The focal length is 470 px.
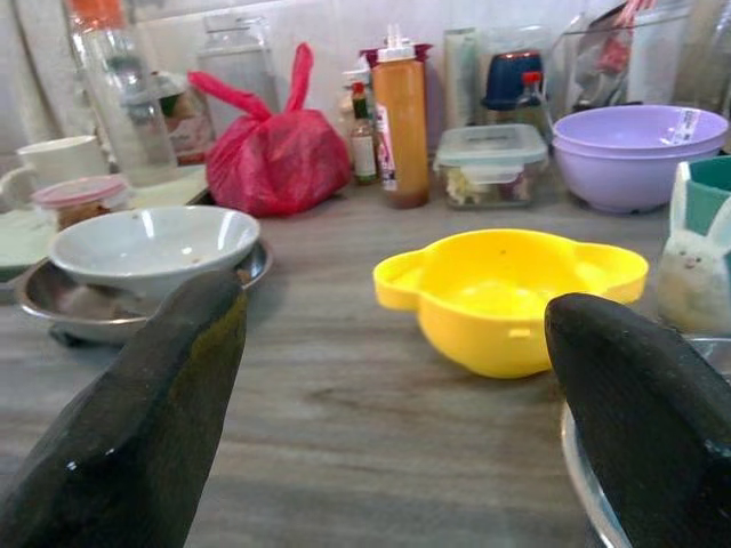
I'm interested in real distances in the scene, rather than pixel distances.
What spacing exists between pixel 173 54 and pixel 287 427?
77.0 cm

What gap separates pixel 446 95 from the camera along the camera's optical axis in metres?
0.68

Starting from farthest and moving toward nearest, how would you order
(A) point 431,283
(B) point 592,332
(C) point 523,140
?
(C) point 523,140 → (A) point 431,283 → (B) point 592,332

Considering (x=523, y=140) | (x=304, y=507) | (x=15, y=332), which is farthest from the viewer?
(x=523, y=140)

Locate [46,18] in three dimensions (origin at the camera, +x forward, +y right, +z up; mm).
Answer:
(790, -553, 433)

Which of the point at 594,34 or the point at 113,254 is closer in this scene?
the point at 113,254

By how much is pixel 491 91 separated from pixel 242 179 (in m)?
0.36

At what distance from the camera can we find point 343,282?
14.84 inches

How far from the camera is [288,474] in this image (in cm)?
21.8

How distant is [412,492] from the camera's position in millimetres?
202

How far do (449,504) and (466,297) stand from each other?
13.7 cm

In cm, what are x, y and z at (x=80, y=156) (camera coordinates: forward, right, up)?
(53.7, -33.7, 13.4)

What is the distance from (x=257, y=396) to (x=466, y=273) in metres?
0.15

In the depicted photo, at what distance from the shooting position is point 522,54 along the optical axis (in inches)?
23.69

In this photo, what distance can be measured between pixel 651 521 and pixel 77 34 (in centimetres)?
72.0

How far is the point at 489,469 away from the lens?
0.21 m

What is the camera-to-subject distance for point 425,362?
0.908 feet

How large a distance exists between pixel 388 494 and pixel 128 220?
32.2cm

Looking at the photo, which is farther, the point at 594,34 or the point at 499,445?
the point at 594,34

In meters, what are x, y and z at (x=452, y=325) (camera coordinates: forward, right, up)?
(0.230, 0.041, -0.027)

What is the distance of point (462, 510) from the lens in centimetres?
19.2

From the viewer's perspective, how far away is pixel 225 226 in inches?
15.68

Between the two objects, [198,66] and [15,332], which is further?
[198,66]
